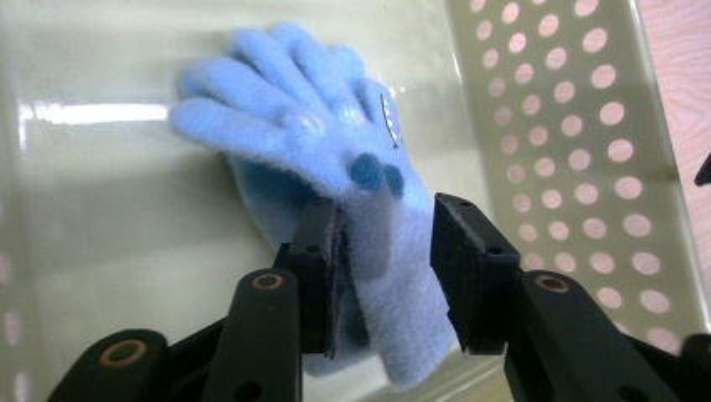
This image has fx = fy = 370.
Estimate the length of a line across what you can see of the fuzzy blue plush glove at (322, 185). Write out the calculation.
Physical size ≈ 13.7 cm
Edge pixels: (237, 32), (427, 375)
Size in pixels = √((427 - 237)² + (375 - 32)²) = 392 px
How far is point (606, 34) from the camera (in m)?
0.140
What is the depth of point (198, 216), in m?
0.135
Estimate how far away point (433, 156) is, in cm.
18.8
